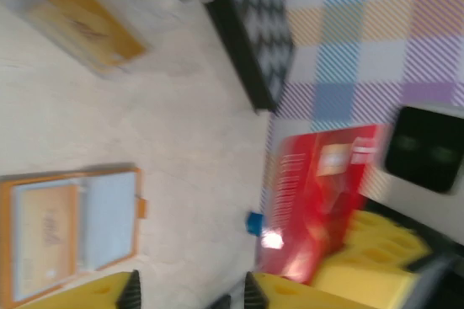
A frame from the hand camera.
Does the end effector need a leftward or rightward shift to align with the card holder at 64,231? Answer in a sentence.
To center on the card holder at 64,231, the arm must translate left.
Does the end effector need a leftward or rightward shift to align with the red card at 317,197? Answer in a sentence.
To center on the red card at 317,197, the arm must translate right.
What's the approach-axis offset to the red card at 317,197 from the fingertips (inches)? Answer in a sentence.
For the fingertips to be even with the red card at 317,197, the arm must advance 1.2 in.
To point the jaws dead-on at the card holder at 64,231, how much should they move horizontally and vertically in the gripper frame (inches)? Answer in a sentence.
It's 4.4 in to the left and 4.3 in down in the gripper's frame.
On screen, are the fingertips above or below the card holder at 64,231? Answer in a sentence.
In the frame, the fingertips are below the card holder at 64,231.
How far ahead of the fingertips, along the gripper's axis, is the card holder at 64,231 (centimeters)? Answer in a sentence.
In the pointing direction, the distance still to close between the jaws and the card holder at 64,231 is 16.9 cm.
